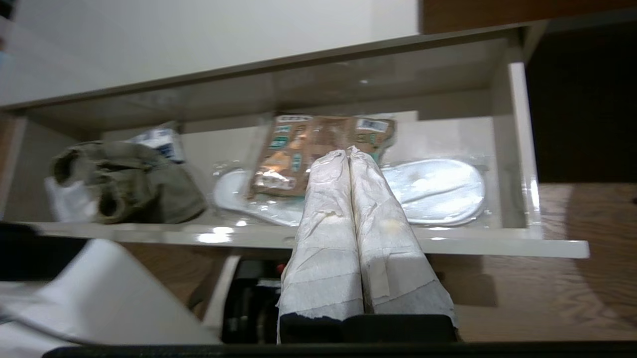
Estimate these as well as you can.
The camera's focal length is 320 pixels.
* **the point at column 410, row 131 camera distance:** 60.3 cm
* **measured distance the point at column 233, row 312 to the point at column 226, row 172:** 34.7 cm
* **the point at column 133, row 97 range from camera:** 63.9 cm
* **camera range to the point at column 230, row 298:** 78.0 cm
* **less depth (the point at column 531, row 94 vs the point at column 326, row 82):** The point at column 326, row 82
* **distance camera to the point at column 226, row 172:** 68.2 cm
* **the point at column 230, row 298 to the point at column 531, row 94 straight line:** 99.0 cm
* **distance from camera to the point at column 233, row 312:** 77.3 cm
